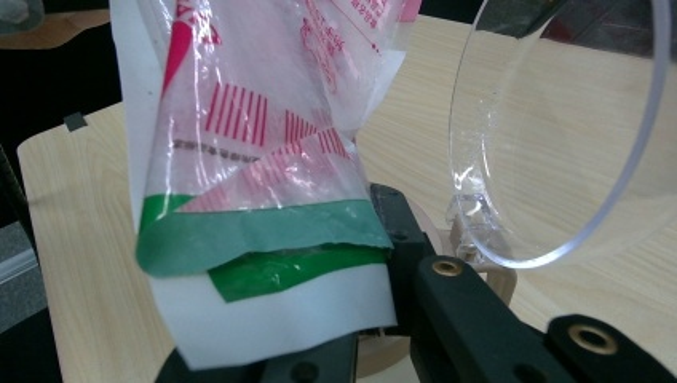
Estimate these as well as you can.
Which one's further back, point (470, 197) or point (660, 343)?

point (660, 343)

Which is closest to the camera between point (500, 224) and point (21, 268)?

point (500, 224)

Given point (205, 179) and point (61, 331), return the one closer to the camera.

point (205, 179)

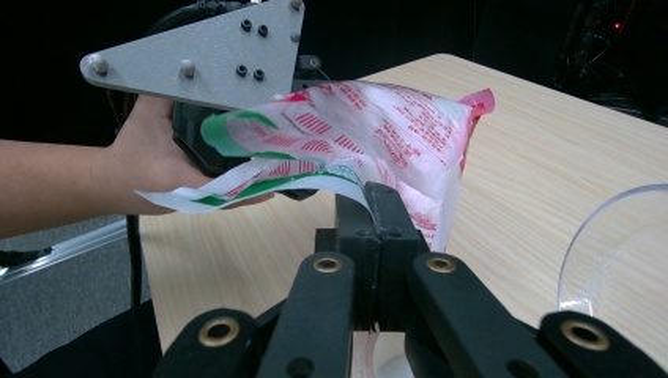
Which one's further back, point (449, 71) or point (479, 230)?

point (449, 71)

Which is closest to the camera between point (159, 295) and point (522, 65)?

point (159, 295)

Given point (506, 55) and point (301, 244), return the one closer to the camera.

point (301, 244)

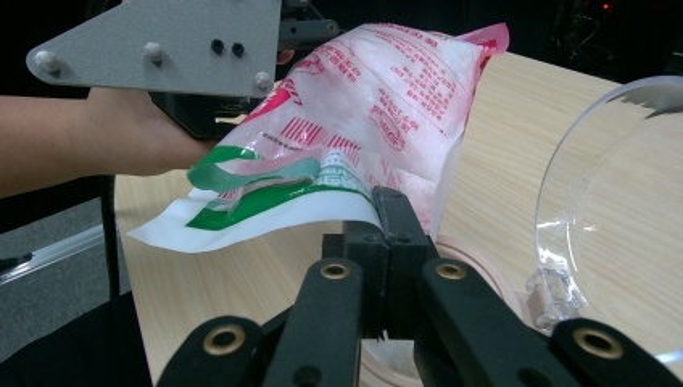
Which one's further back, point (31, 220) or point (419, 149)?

point (31, 220)

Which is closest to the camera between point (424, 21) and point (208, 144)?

point (208, 144)

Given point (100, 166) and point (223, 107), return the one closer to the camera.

point (223, 107)

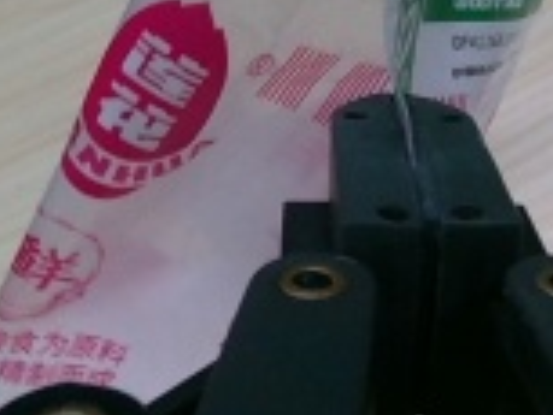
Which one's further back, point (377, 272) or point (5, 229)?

point (5, 229)

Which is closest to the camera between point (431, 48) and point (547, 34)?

point (431, 48)

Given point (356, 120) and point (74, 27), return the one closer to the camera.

point (356, 120)

